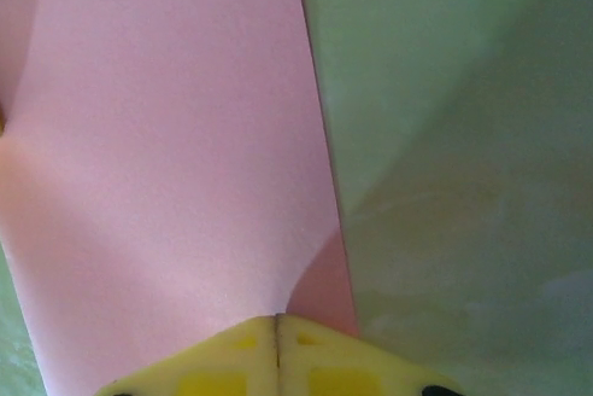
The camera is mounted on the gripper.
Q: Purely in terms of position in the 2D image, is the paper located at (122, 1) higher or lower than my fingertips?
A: higher
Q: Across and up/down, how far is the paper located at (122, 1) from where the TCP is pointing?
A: left 2.9 centimeters, up 6.1 centimeters
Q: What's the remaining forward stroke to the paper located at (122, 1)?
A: 2.1 centimeters
